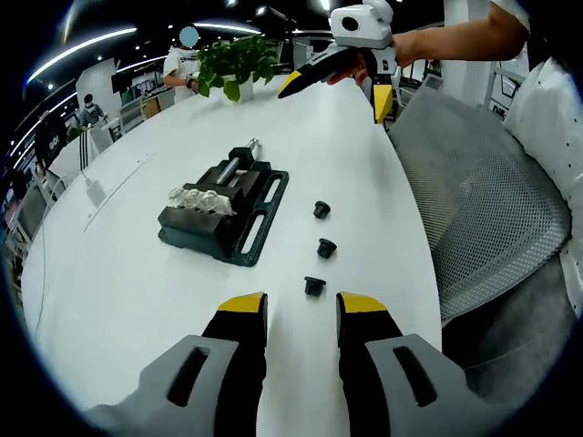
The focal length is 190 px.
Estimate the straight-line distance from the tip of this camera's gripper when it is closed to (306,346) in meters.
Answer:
0.046

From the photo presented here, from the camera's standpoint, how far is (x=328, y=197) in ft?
0.804

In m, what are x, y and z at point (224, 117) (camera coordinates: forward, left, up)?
(0.527, 0.234, 0.299)

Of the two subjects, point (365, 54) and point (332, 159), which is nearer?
point (365, 54)

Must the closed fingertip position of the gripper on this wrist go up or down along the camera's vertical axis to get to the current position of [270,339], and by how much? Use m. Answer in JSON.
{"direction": "down", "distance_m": 0.042}

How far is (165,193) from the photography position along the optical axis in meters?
0.261

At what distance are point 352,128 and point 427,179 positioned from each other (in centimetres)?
24.0

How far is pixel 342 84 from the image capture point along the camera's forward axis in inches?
41.03

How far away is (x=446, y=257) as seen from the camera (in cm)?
17.2

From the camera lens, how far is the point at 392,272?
0.166m

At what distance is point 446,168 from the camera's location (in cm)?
22.6

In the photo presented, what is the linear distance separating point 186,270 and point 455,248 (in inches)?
11.69

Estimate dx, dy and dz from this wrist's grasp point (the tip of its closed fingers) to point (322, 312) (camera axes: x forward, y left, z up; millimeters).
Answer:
(28, -17, -25)

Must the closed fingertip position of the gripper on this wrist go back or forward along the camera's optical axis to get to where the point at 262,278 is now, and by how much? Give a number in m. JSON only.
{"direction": "forward", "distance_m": 0.052}

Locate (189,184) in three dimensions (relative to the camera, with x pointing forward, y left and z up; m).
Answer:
(0.199, 0.129, 0.033)

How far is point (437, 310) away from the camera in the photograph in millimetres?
131

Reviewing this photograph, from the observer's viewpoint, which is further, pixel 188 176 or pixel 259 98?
pixel 259 98

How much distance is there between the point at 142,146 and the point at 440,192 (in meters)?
0.783

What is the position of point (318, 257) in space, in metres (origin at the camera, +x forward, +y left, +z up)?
(0.183, -0.019, -0.044)

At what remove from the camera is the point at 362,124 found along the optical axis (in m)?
0.452

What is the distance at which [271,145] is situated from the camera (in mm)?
355

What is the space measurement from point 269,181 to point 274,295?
15.5 cm

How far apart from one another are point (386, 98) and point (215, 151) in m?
0.324

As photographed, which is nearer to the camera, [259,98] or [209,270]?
[209,270]

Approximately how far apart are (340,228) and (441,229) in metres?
0.140

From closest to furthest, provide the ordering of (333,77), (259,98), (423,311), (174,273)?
(423,311) < (174,273) < (333,77) < (259,98)

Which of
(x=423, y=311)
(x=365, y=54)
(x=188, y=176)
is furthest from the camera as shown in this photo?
(x=188, y=176)
